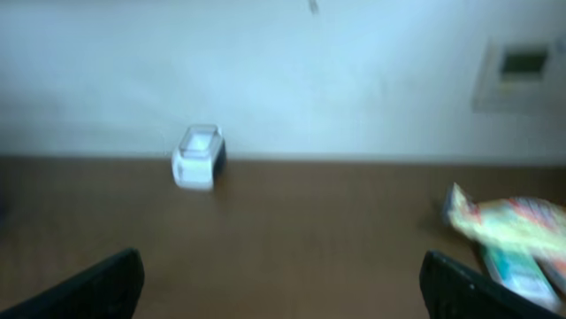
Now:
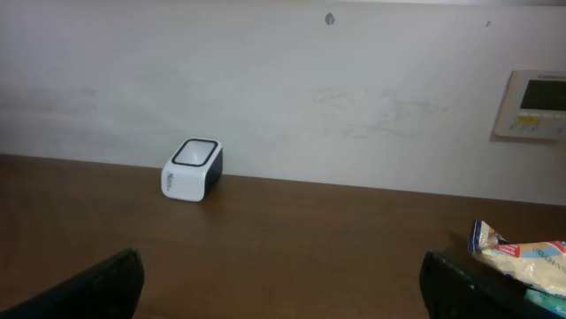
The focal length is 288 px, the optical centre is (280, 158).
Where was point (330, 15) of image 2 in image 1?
[314, 3]
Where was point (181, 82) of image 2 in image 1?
[177, 78]
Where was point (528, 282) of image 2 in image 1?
[487, 240]
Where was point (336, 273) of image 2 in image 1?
[331, 244]
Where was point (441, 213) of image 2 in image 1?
[425, 181]
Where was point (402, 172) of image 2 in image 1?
[390, 144]
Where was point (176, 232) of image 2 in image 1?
[192, 219]
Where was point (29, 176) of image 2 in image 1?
[52, 177]
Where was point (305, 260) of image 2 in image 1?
[305, 235]
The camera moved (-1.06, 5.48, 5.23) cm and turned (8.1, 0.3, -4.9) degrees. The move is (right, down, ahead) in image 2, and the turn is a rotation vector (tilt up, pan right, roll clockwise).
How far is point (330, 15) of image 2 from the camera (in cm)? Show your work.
In image 1: (314, 3)
Lens distortion: small
With the camera's turn undone = (314, 3) rotated by (-8.1, -0.3, 4.9) degrees = (321, 55)
Parallax in y = 55 - 15 = 40 px
Pixels from centre = 55 - 158 = -103 px
Depth = (focal length * move down - pixels from centre * move ahead) / parallax = (288 * 5.48 - (-103) * 5.23) / 40 = (1578.24 - (-538.69)) / 40 = 2116.93 / 40 = 52.9 cm
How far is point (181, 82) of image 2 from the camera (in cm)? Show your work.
In image 1: (177, 78)
Lens distortion: small
With the camera's turn undone = (177, 78) rotated by (-8.1, -0.3, 4.9) degrees = (184, 112)
Parallax in y = 112 - 82 = 30 px
Pixels from centre = 112 - 158 = -46 px
Depth = (focal length * move down - pixels from centre * move ahead) / parallax = (288 * 5.48 - (-46) * 5.23) / 30 = (1578.24 - (-240.58)) / 30 = 1818.82 / 30 = 60.6 cm
